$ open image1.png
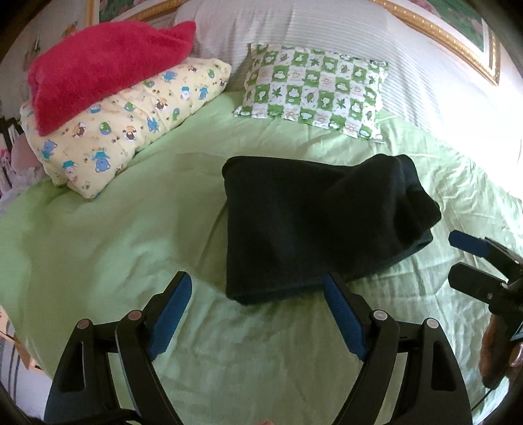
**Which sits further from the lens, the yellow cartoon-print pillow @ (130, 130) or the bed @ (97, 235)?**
the yellow cartoon-print pillow

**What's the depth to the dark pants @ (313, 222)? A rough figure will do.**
169 millimeters

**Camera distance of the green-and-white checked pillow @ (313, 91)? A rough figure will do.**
360 millimeters

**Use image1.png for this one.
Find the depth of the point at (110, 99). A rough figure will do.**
239 millimeters

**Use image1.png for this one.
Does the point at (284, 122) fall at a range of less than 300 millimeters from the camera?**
no

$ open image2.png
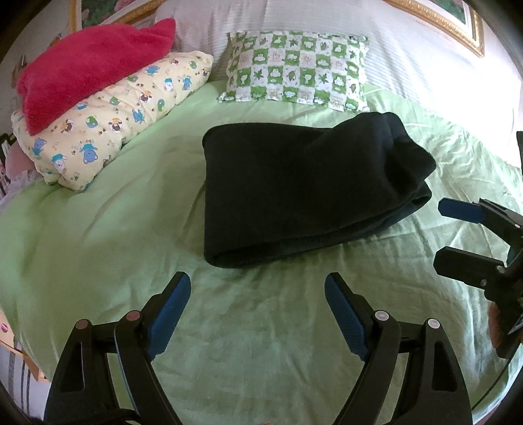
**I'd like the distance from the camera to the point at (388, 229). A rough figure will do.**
189 millimeters

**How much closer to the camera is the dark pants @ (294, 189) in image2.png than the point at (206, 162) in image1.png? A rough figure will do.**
149 millimeters

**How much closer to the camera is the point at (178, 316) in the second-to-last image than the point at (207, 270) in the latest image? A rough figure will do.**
76 millimeters

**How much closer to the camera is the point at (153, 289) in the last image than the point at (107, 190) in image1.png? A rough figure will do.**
108 millimeters

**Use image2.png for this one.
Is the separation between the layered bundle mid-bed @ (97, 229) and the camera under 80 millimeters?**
no

